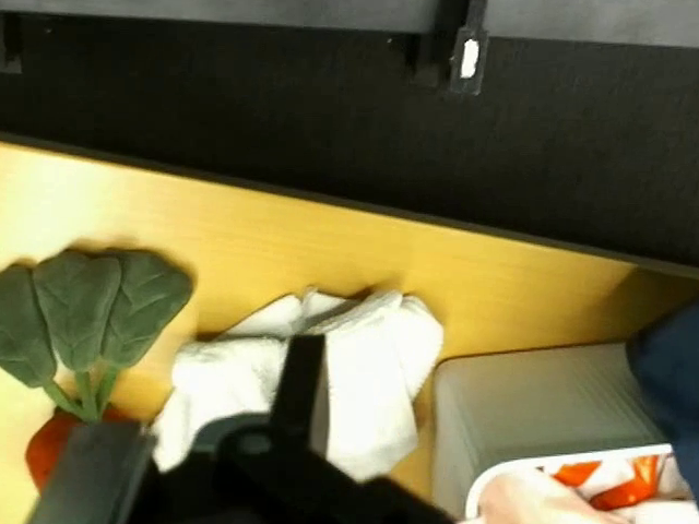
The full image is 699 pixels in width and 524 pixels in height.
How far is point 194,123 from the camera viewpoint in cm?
127.7

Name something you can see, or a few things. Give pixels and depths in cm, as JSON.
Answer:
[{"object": "white storage bin", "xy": [541, 405], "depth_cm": 52.4}, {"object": "crumpled white towel", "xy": [376, 378], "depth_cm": 56.3}]

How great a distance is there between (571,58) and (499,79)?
12.1 cm

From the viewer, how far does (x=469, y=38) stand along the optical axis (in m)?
0.377

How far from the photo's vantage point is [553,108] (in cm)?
130.0

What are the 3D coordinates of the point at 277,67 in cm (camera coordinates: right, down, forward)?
(-10.8, -29.9, 125.1)

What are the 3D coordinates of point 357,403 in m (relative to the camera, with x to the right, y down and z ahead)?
(0.006, 0.100, 0.566)

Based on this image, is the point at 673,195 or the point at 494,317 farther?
the point at 673,195

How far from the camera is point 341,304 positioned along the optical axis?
0.574 meters

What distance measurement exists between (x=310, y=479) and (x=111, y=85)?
4.043ft

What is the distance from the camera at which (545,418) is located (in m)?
0.509

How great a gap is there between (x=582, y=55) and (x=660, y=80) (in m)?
0.143

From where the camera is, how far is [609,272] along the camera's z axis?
0.585 metres

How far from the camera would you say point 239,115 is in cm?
127.5

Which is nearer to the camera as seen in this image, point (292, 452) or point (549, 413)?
point (292, 452)

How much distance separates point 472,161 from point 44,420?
0.894m

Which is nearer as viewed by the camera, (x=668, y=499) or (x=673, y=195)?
(x=668, y=499)

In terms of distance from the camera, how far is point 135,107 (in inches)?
49.71
